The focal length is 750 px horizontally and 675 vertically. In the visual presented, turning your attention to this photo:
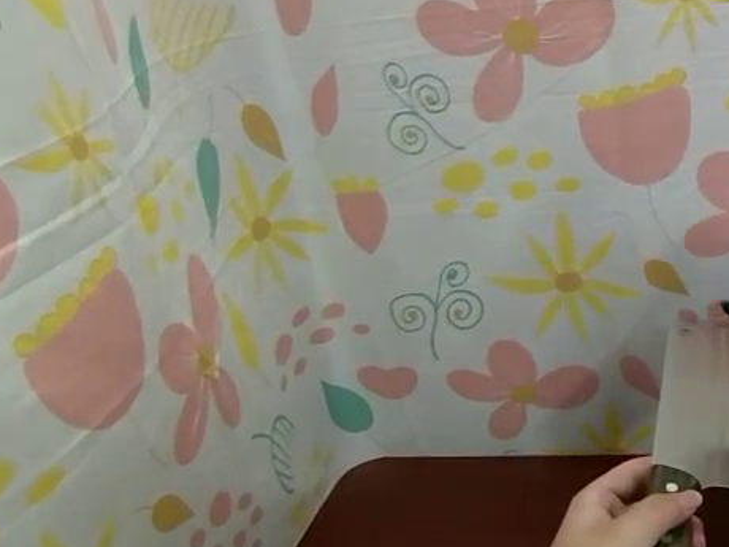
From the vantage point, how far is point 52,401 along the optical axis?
0.416 metres

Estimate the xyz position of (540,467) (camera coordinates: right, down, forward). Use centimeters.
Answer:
(20.9, 26.5, 89.8)

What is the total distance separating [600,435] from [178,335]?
1.441 feet

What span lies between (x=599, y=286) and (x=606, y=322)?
0.145 ft

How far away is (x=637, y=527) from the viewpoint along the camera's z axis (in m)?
0.390

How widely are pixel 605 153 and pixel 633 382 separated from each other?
266mm

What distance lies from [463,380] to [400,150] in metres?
0.270

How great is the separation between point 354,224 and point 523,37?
0.246 m

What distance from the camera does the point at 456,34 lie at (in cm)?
59.0

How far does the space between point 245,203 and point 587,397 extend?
1.232 feet

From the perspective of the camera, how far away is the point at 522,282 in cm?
67.5

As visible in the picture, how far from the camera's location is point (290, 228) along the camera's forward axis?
741 mm

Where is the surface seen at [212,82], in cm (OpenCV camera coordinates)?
(-11.5, -17.0, 66.5)

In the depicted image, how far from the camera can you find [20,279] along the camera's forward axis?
40.3cm

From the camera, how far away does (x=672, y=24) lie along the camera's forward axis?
1.659 feet

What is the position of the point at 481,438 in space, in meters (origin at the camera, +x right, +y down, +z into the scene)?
(0.123, 0.198, 0.805)

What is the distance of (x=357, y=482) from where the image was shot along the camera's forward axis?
84.9 centimetres

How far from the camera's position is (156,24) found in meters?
0.609
